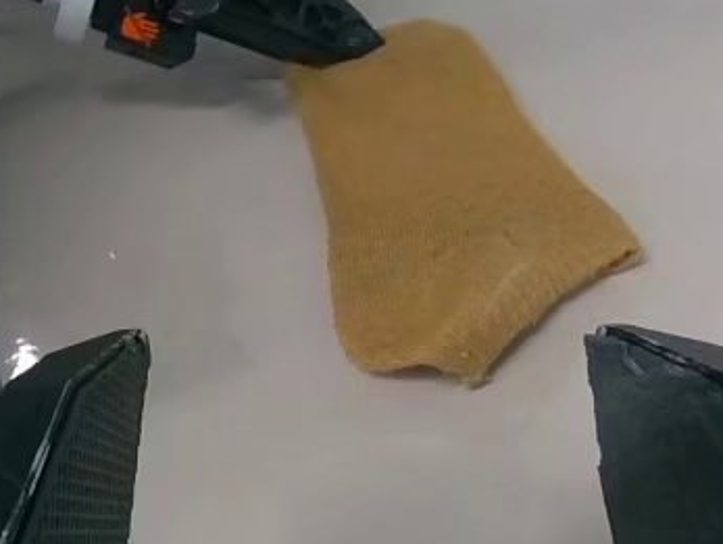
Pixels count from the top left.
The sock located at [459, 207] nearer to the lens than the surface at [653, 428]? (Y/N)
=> N
